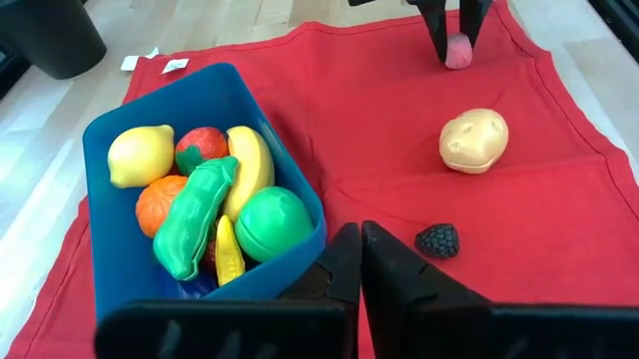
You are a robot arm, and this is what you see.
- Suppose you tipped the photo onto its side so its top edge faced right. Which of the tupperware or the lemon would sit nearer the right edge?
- the lemon
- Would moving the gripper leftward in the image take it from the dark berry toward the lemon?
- yes
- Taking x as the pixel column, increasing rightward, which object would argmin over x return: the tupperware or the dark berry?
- the tupperware
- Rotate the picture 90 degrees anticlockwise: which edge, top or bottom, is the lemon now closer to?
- bottom
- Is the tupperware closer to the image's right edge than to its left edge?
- no
